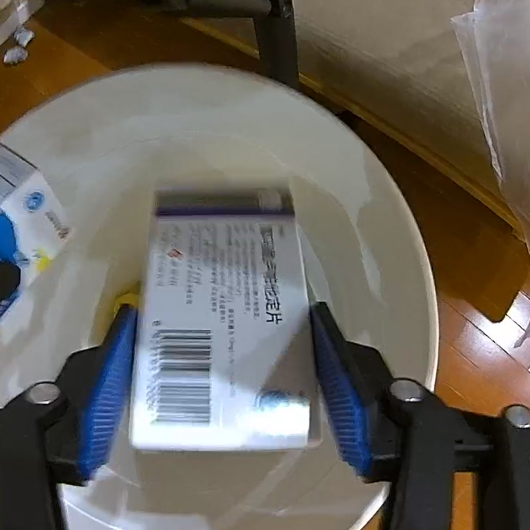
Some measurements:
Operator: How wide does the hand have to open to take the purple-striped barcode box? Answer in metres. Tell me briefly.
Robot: The purple-striped barcode box is roughly 0.048 m across.
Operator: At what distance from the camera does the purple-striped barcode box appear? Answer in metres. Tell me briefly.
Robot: The camera is separated from the purple-striped barcode box by 0.112 m.
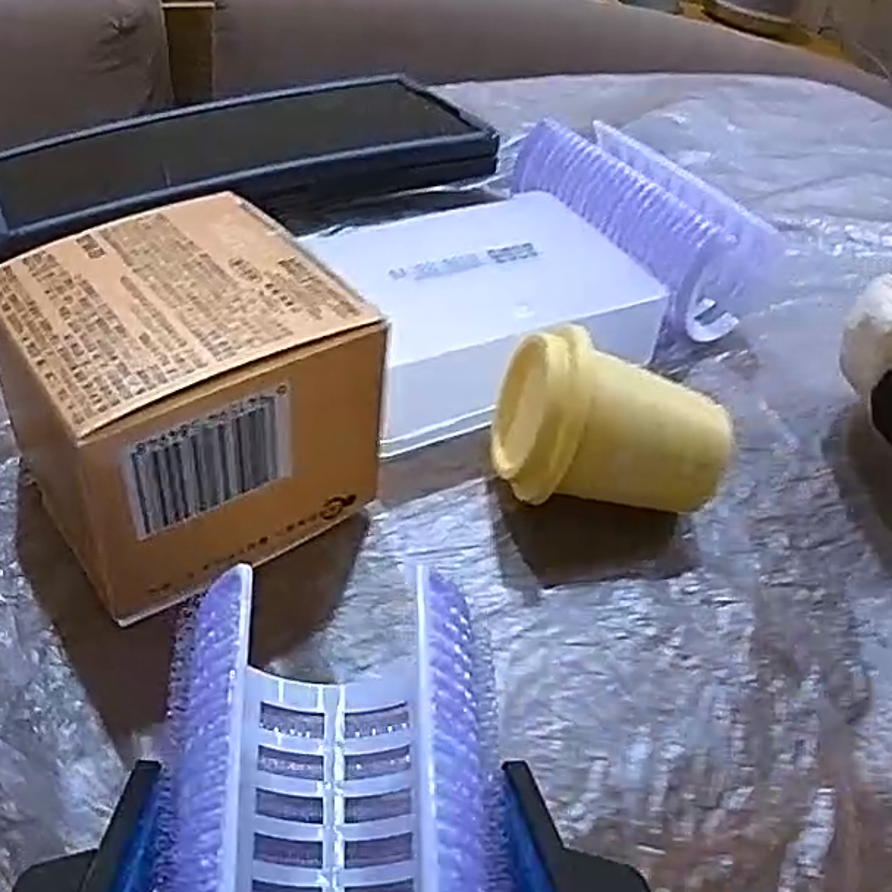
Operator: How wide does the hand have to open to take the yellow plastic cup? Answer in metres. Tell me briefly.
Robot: The yellow plastic cup is roughly 0.028 m across.
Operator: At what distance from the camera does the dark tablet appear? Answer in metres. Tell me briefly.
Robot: The camera is separated from the dark tablet by 0.239 m.
